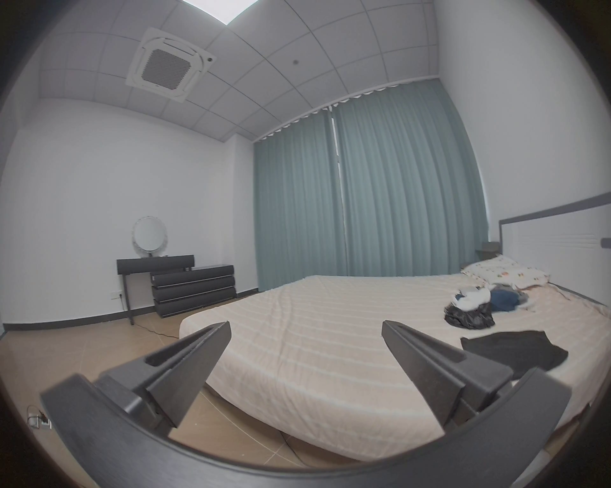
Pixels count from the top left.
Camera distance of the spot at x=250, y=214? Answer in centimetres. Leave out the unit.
282.3

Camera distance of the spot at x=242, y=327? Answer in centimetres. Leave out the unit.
66.5

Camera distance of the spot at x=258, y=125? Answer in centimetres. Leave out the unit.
247.0

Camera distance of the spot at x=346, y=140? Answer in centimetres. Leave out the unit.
198.7

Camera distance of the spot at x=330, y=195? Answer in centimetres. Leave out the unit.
214.1

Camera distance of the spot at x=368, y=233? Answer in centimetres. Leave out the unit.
190.3

